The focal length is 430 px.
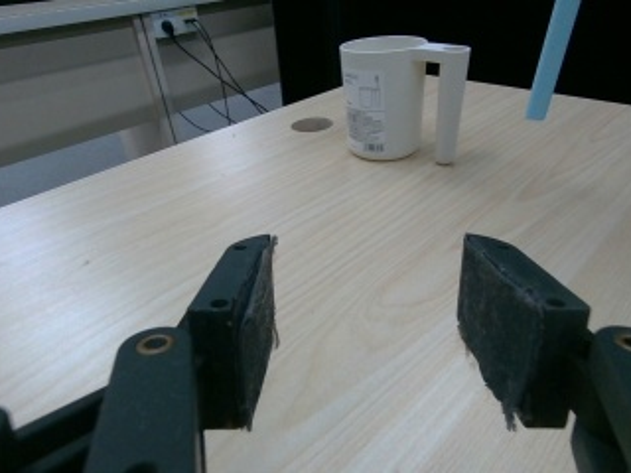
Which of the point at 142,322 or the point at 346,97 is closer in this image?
the point at 142,322

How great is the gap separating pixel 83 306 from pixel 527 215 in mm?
303

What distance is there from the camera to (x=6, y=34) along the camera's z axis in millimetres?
1176

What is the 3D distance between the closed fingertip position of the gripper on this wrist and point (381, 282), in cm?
14.9

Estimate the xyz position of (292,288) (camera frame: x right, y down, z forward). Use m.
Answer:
(-0.013, 0.032, 0.261)

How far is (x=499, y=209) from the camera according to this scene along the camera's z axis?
1.030 feet

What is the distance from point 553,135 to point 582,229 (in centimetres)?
17.6

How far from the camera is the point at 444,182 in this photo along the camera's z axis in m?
0.355

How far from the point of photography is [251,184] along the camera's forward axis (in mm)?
382

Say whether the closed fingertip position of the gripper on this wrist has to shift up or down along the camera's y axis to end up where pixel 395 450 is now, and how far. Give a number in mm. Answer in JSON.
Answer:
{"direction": "down", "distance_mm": 80}

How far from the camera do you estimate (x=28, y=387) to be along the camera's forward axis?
0.713 feet

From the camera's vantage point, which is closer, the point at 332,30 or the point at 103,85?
the point at 332,30

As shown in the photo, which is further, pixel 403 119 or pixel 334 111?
pixel 334 111

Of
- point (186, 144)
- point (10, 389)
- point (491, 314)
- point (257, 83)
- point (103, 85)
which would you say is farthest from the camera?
point (257, 83)

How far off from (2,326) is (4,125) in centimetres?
127.1

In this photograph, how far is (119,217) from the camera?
35.1 centimetres

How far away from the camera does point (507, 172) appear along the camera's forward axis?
361 millimetres

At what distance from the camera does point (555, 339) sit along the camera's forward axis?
2.71 inches

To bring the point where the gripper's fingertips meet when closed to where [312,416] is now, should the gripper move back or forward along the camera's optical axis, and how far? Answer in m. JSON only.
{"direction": "forward", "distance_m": 0.076}

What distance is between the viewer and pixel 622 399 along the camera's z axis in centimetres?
5.4

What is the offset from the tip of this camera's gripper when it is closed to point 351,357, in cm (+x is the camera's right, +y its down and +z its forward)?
(0.4, 5.3, 10.1)

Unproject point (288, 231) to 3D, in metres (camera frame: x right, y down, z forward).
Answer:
(-0.019, -0.004, 0.313)

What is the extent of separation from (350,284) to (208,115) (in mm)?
2043

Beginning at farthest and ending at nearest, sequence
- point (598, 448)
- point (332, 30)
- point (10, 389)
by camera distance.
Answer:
point (332, 30) → point (10, 389) → point (598, 448)

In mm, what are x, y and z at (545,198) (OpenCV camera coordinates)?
(178, -30, 322)

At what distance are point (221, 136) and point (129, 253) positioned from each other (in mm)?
218

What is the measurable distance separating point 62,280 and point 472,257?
0.920 feet
